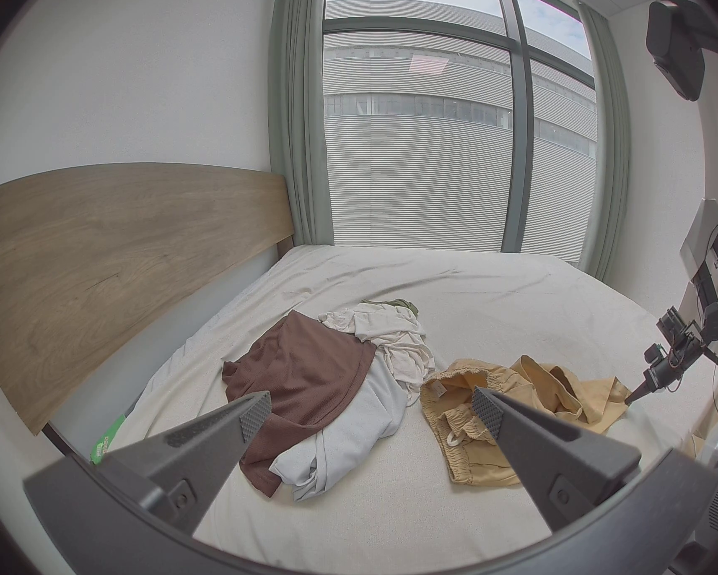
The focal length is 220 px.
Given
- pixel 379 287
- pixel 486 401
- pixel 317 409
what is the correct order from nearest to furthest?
pixel 486 401
pixel 317 409
pixel 379 287

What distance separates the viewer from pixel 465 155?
4.155ft

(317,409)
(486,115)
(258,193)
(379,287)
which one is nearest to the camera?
(317,409)

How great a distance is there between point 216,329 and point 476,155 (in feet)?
5.76

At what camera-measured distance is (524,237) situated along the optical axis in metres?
1.38

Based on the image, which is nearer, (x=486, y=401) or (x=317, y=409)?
(x=486, y=401)

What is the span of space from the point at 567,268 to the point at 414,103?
148.2cm

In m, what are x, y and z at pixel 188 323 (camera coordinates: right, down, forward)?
(-0.535, 0.115, 0.576)

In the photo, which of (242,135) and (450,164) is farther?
(450,164)

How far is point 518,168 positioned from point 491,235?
1.773 ft

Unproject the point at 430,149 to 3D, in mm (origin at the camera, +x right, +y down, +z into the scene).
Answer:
(478, -928, 1270)

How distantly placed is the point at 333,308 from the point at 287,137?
1135mm

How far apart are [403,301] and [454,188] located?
115.0 centimetres

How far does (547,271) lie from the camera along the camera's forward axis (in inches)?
38.98

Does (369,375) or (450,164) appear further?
(450,164)

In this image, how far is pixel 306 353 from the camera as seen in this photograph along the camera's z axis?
1.403 ft

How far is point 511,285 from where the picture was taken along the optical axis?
2.732 ft

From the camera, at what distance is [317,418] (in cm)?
29.5

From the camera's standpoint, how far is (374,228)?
1487mm

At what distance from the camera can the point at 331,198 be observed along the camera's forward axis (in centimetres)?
142.2

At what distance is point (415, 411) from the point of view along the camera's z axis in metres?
0.36

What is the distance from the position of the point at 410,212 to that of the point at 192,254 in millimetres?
1300

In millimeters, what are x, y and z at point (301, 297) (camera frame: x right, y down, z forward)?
(-199, 37, 750)
